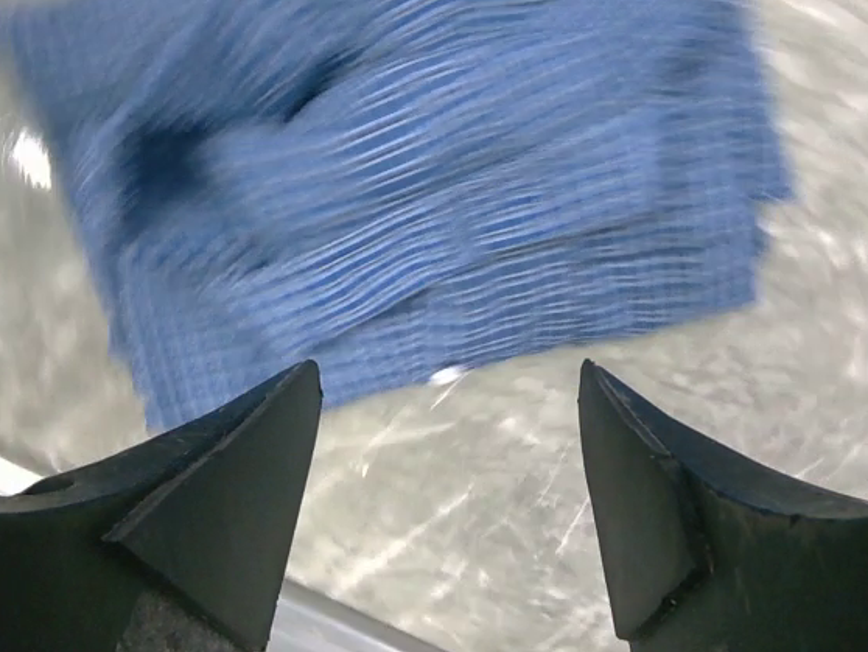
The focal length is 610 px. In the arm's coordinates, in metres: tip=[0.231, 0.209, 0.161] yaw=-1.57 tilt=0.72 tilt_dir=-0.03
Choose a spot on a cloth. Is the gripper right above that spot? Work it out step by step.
Cloth: at (425, 167)
Spot straight below the gripper: (451, 308)
Gap right in the picture ~ -0.010 m
Gap up in the picture ~ 0.057 m
Picture right, in the arm's axes = (cos(yaw), sin(yaw)) = (cos(-1.57), sin(-1.57)) = (0.001, -1.000)
Picture up, in the arm's axes = (-sin(yaw), cos(yaw)) = (1.000, 0.001)
Move = gap right * picture right + gap up * picture up = -0.010 * (0.001, -1.000) + 0.057 * (1.000, 0.001) = (0.057, 0.010) m
Target = tip + move = (0.231, 0.209) + (0.057, 0.010) = (0.288, 0.219) m
Length of the move = sqrt(0.057**2 + 0.010**2) = 0.058 m
Lined up (within 0.02 m)? 0.058 >= 0.02, so no
